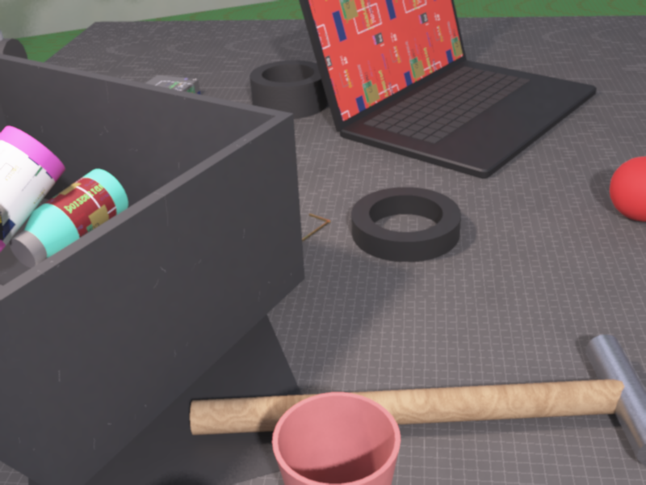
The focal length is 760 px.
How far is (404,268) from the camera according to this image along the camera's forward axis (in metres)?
0.74

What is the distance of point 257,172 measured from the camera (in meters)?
0.62

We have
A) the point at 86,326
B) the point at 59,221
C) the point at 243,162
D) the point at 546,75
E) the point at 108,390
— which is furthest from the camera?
the point at 546,75

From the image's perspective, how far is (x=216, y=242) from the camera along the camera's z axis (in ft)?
1.94

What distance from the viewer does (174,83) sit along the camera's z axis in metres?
1.13

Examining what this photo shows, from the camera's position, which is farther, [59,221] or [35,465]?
[59,221]

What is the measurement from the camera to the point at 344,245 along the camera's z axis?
78.0 centimetres

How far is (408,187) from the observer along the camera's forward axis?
828 mm

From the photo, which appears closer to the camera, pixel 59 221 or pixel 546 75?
pixel 59 221

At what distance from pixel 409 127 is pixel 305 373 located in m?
0.47

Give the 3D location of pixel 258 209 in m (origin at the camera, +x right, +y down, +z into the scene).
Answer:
(-0.054, -0.027, 0.632)

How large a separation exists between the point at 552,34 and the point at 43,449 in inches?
44.80

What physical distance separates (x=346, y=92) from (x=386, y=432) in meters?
0.62

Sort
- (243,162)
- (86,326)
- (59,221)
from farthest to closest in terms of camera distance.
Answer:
1. (59,221)
2. (243,162)
3. (86,326)

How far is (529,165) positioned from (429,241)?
24.5cm

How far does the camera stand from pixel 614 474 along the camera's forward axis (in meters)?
0.52

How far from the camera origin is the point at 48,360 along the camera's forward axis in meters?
0.47

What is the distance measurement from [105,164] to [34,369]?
0.37 metres

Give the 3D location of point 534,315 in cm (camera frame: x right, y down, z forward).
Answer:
(18.6, 6.4, 66.8)

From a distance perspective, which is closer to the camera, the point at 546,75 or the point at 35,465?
the point at 35,465

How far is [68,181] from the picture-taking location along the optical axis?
33.32 inches

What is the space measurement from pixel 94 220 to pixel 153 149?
0.10 m

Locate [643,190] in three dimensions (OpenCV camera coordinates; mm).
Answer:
(319, -52, 755)
